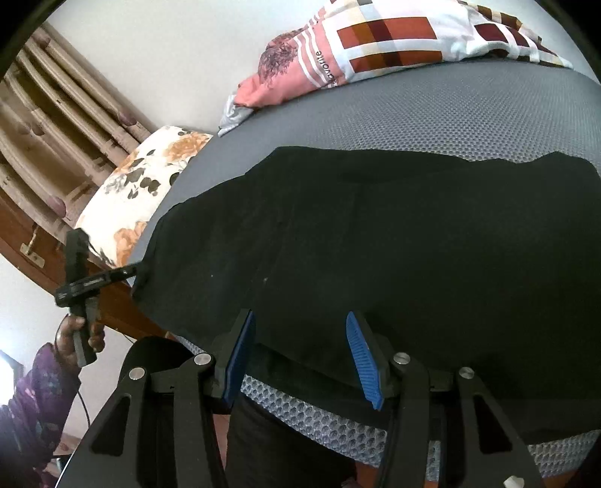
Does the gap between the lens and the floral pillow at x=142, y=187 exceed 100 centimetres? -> nope
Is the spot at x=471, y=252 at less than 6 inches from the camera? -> yep
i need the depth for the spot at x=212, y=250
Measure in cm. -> It's roughly 24.9 centimetres from the lens.
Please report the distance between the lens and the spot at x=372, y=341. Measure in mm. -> The depth is 89 millimetres.
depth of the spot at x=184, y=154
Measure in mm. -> 704 millimetres.
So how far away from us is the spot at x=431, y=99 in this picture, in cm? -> That's 23.4 centimetres.
